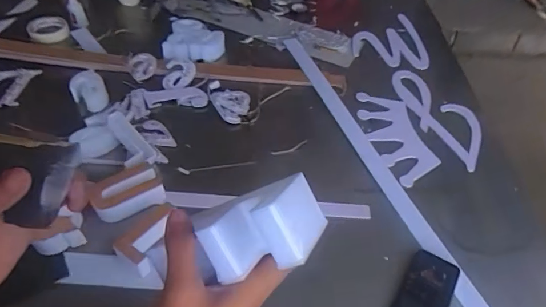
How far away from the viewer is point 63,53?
3.486ft

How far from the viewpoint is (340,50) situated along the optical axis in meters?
1.107

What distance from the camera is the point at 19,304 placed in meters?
0.620

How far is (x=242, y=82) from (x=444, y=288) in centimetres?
65.0

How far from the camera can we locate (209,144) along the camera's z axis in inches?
34.62

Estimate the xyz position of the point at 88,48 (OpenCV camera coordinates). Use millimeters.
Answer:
(-485, -280, 1130)

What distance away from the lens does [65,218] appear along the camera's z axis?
689mm

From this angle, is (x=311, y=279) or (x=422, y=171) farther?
(x=422, y=171)

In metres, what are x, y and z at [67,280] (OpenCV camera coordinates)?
(-0.312, 0.194, 0.660)

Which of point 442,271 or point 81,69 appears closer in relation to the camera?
point 442,271

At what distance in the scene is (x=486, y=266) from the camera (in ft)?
2.258

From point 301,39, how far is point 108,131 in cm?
56.4

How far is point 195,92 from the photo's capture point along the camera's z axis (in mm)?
965

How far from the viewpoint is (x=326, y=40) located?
1.113 meters

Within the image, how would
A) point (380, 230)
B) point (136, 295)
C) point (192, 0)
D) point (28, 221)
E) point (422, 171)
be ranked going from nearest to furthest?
point (28, 221), point (136, 295), point (380, 230), point (422, 171), point (192, 0)

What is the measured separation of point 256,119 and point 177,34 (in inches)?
14.16

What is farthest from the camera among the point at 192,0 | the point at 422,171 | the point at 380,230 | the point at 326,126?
the point at 192,0

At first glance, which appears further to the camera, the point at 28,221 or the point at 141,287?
the point at 141,287

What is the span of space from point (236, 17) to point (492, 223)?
901mm

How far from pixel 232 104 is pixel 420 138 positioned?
43.4 centimetres

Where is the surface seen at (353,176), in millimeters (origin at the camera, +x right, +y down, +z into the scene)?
(165, 46, 815)

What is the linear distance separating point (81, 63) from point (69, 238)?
0.507m

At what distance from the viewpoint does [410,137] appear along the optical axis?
2.920 feet
